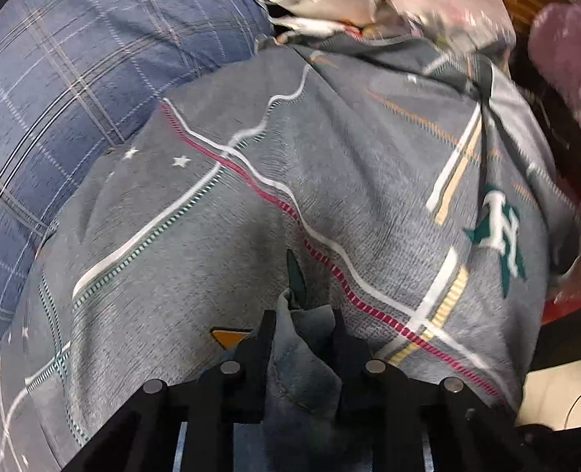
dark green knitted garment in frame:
No
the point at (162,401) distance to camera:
6 centimetres
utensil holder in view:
No
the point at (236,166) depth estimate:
19 centimetres
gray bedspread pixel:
(228,236)
